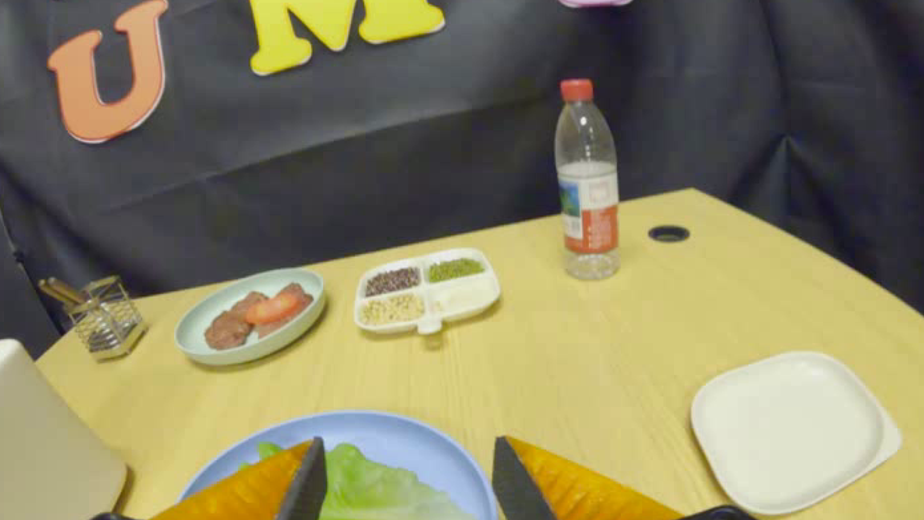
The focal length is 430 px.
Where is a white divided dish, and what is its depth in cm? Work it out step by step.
Pixel: (440, 302)
Edge pixels: (354, 308), (497, 280)
Apparent span = sqrt((497 - 354)^2 + (308 - 280)^2) = 146 px
Real span: about 16.2 cm
Depth = focal length * real span / apparent span = 430 * 16.2 / 146 = 47.7 cm
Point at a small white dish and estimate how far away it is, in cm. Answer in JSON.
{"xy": [269, 282], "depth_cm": 58.8}
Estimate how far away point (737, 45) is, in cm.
62.1
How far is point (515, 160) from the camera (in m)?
0.76
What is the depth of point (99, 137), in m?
0.66
